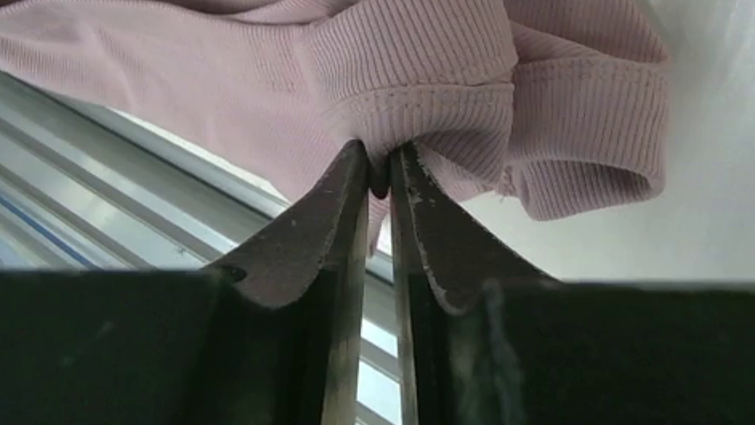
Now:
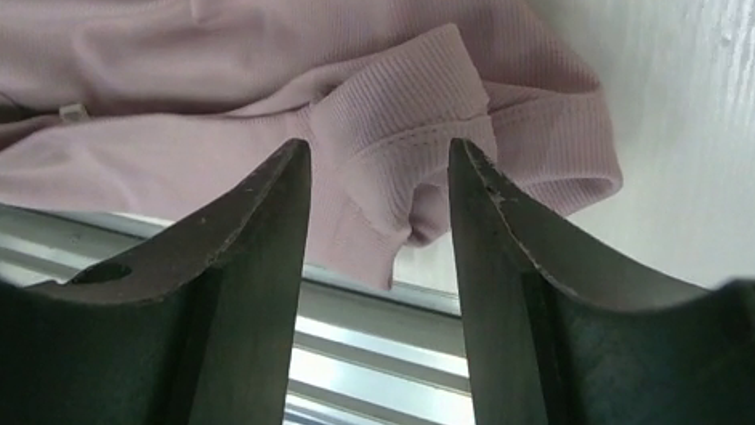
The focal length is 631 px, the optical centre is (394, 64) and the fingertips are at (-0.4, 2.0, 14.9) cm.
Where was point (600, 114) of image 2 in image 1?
[658, 95]
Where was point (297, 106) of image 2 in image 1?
[305, 21]
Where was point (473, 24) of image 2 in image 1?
out of view
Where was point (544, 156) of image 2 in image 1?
[577, 130]
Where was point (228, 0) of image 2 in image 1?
out of view
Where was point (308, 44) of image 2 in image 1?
out of view
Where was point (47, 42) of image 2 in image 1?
out of view
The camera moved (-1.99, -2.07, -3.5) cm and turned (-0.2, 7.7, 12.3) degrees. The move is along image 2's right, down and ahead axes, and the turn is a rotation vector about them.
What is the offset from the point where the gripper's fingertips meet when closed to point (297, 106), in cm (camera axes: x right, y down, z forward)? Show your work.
Match in image 1: (305, 21)
Lens distortion: small
Without the rotation = (305, 21) rotated by (0.2, -7.7, -12.3) degrees = (209, 47)
Shift in x = 209 − 297 = -88 px
Pixels from centre = 209 − 394 = -185 px
Depth = (focal length × move right − pixels from centre × move ahead) ÷ shift = (631 × (-1.99) − (-185) × (-3.5)) ÷ (-88) = (-1255.69 − 647.5) ÷ (-88) = -1903.19 ÷ (-88) = 21.6 cm
Right of the camera = (x − centre x) × depth ÷ focal length = (297 − 394) × 21.6 ÷ 631 = -3.3 cm
Down from the camera = (y − centre y) × depth ÷ focal length = (106 − 64) × 21.6 ÷ 631 = 1.4 cm
From the fingertips = (right, down, depth) − fingertips = (-3.3, 1.4, 21.6) − (-0.4, 2.0, 14.9) = (-2.9, -0.6, 6.7) cm
Between the fingers? no
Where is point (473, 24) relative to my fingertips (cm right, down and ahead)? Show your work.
Match in image 1: out of view, so can't triangulate
Depth ≈ 19.3 cm
Right of the camera = (x − centre x) × depth ÷ focal length = (473 − 394) × 19.3 ÷ 631 = 2.4 cm
Down from the camera = (y − centre y) × depth ÷ focal length = (24 − 64) × 19.3 ÷ 631 = -1.2 cm
From the fingertips = (right, down, depth) − fingertips = (2.4, -1.2, 19.3) − (-0.4, 2.0, 14.9) = (2.8, -3.2, 4.4) cm
Between the fingers? no
